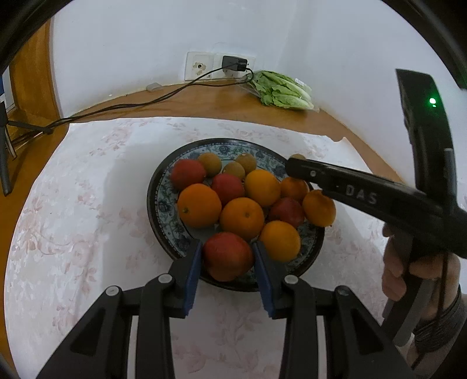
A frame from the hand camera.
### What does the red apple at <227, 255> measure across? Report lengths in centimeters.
3.1

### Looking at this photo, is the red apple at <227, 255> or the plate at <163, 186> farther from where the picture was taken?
plate

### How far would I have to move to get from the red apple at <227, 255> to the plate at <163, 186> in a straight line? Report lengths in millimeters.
93

